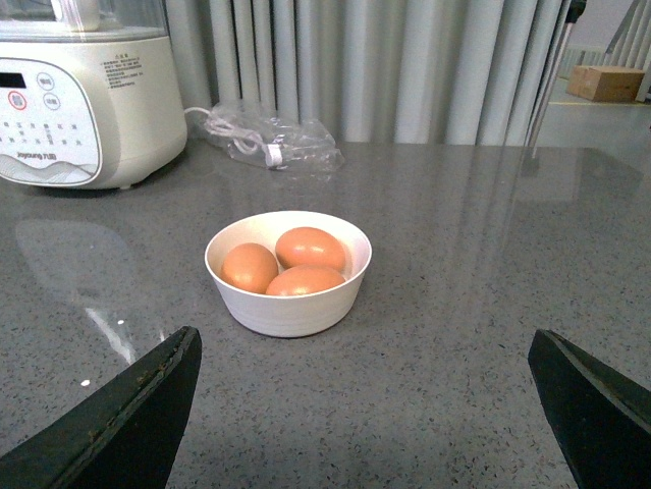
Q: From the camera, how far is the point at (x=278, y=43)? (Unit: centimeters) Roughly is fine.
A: 63cm
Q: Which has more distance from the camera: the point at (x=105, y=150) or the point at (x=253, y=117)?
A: the point at (x=253, y=117)
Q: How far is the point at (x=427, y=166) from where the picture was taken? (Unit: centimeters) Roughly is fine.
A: 60cm
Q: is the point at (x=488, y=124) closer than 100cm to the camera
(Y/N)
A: Y
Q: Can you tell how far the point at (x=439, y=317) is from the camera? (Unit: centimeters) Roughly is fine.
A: 30cm
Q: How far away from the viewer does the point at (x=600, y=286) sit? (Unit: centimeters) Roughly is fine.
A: 34cm
